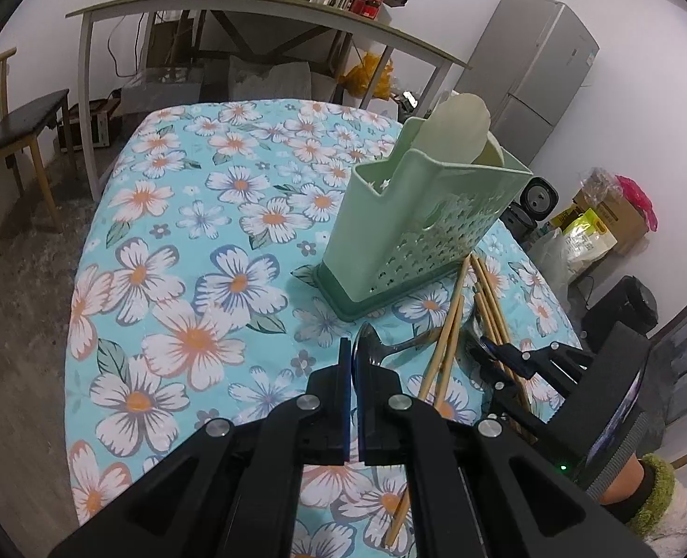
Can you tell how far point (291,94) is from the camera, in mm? 1100 mm
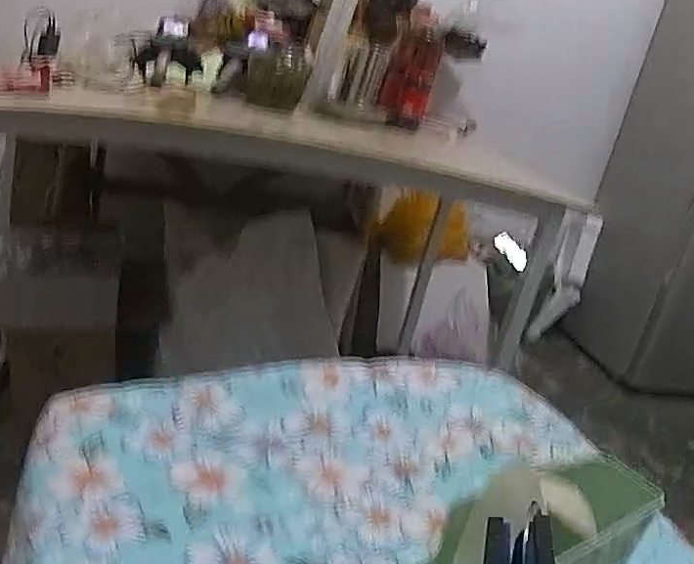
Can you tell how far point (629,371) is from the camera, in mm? 2033 mm
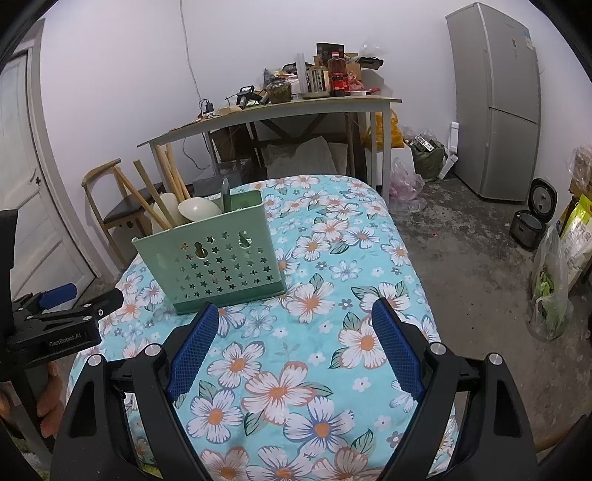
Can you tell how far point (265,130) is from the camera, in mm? 1847 mm
